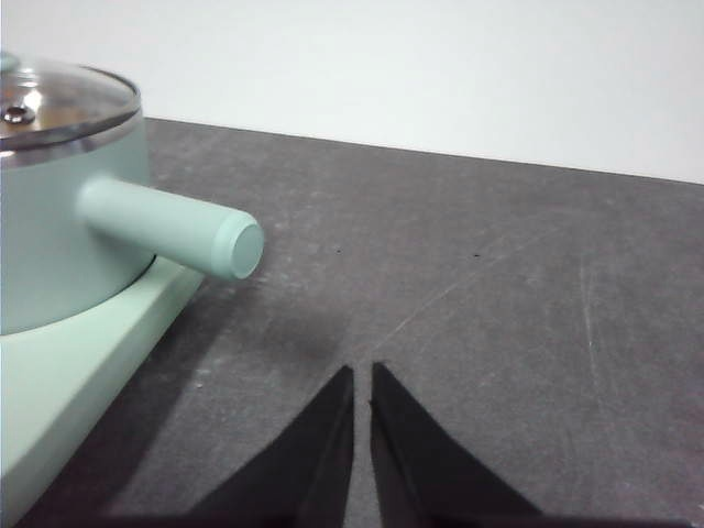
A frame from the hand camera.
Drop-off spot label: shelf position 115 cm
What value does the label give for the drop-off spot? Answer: The label gives 115 cm.
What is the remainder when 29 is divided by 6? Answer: Five
Looking at this photo, would you say the spot at pixel (x=282, y=486) is nearer to the camera than the point at pixel (x=55, y=243)? Answer: yes
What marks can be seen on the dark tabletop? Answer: It has faint, pale scratch-like lines and a few small dark specks.
Which one's nearer, the spot at pixel (x=268, y=212) or the spot at pixel (x=306, y=96)? Answer: the spot at pixel (x=268, y=212)
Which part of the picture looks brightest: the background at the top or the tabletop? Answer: The background at the top
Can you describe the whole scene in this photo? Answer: A pale green pot-like appliance with a glass lid and a stubby handle sits on a matching base at the left edge. The rest of the view is mostly an empty dark grey surface with a white background behind it. Two dark gripper fingertips point in from the bottom.
